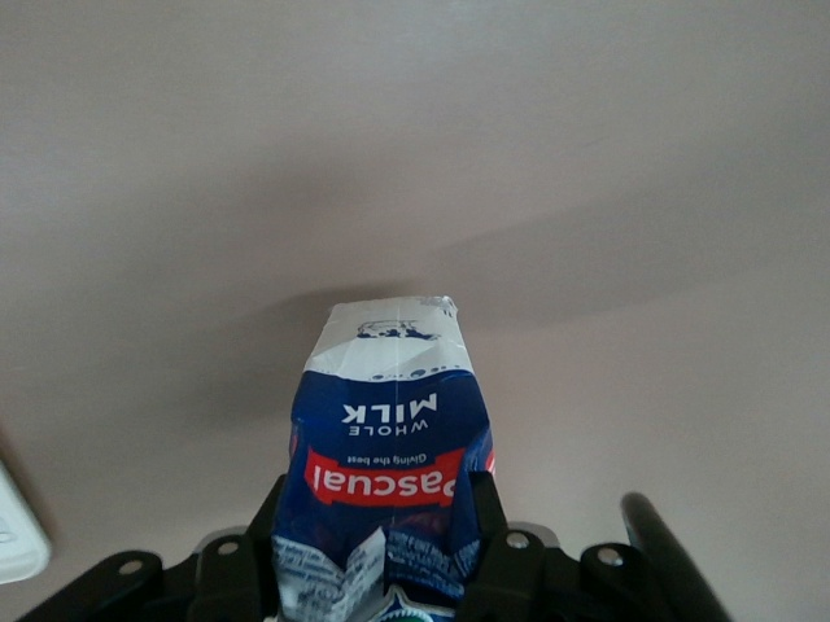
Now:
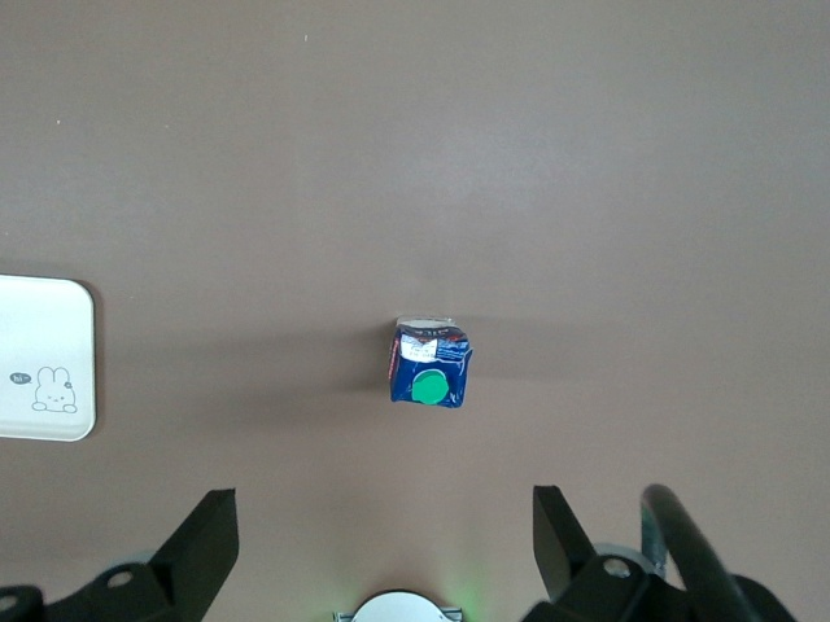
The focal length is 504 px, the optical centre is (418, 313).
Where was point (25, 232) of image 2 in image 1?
out of view
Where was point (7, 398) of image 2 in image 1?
out of view
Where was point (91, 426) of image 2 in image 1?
[46, 554]
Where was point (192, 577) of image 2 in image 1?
on the gripper
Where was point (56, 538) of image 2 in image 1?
out of view
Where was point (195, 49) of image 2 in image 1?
out of view
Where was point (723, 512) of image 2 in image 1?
out of view
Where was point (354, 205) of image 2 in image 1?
[346, 125]
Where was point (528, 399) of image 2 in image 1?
[673, 363]
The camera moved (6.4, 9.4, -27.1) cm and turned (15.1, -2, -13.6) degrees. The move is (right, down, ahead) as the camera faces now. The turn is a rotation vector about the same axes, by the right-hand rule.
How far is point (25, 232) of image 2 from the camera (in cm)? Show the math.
In image 1: out of view, so can't triangulate
Depth by eye ≈ 63.9 cm
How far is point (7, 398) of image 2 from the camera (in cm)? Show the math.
In image 1: out of view, so can't triangulate
Depth by eye ≈ 66.6 cm
